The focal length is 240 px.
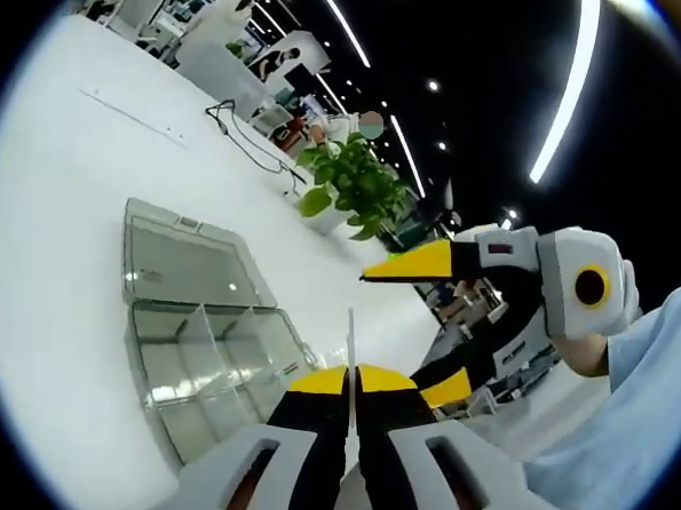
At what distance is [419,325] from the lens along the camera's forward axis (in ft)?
3.323

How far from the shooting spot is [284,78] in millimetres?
3035

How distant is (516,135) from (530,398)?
10.630 feet

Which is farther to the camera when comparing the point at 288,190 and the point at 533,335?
the point at 288,190

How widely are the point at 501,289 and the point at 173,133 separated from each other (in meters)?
0.559

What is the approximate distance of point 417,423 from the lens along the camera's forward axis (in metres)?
0.055

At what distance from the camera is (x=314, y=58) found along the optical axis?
381.8 cm

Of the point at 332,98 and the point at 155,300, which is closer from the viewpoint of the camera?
the point at 155,300

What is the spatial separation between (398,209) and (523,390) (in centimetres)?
260.3

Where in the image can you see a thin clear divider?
[351,329]

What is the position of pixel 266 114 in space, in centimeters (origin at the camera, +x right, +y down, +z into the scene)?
(-90.9, -168.4, 246.1)

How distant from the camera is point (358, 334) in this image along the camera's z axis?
46.5 cm

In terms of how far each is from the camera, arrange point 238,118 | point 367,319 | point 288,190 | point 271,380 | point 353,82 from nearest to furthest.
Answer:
point 271,380, point 367,319, point 288,190, point 238,118, point 353,82

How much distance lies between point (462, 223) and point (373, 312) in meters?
5.577

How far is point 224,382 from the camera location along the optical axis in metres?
0.127

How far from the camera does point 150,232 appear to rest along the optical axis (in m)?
0.172

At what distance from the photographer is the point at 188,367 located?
0.496 feet

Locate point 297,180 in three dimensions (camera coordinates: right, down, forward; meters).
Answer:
(-0.183, -0.314, 0.968)
